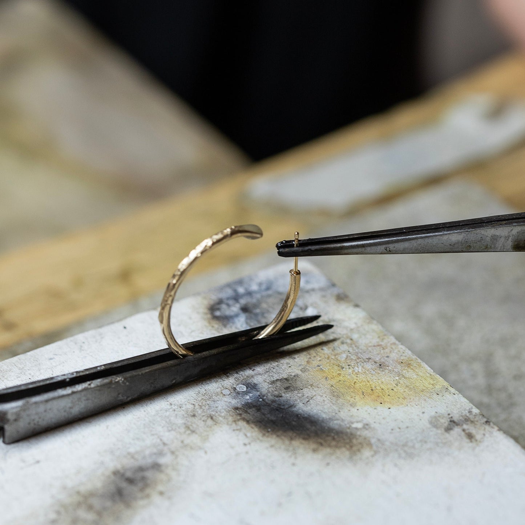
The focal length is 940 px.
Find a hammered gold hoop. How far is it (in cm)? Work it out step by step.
Location: (190, 262)
Edge pixels: (160, 304), (296, 261)
Size in the image = √((296 - 160)² + (304 - 261)²) = 143 px
Real size ≈ 2.5 cm
Distance = focal length · real size / size in the image = 940 · 2.5 / 143 = 16.4 cm
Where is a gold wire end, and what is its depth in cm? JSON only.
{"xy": [296, 258], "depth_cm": 17.3}
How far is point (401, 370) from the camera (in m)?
0.173
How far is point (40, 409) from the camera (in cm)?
15.5
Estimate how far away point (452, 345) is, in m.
0.221
